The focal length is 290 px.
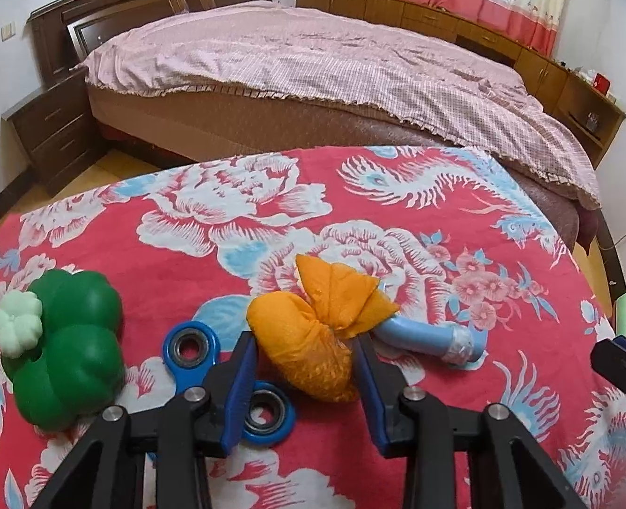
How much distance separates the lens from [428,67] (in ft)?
2.466

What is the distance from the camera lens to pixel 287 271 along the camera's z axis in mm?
162

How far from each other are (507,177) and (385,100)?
0.376m

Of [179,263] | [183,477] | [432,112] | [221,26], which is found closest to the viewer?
[183,477]

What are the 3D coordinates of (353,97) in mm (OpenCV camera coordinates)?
(88, -342, 555)

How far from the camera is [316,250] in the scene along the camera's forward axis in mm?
173

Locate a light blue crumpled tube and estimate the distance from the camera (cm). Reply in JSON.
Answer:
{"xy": [434, 338], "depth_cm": 12.4}

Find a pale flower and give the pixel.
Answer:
(17, 323)

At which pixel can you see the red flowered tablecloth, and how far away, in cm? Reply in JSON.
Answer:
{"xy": [242, 218], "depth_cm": 18.5}

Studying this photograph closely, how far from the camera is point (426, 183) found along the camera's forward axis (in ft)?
0.749

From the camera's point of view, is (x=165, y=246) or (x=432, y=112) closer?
(x=165, y=246)

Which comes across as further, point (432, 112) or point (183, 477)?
point (432, 112)

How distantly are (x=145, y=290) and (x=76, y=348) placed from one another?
57 millimetres

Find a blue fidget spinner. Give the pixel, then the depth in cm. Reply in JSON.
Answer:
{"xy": [189, 375], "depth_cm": 11.2}

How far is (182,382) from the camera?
0.110 m

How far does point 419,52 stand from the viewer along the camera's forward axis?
2.955 feet

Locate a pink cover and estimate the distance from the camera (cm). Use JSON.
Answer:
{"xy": [335, 64], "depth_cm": 59.8}

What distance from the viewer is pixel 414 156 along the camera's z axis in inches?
9.99

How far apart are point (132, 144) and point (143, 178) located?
3.746 ft

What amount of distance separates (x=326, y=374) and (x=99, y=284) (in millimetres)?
124

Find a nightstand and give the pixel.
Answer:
(55, 129)

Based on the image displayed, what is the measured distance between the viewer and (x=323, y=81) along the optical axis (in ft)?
1.902

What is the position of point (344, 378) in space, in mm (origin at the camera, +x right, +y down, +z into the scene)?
(13, 50, 110)
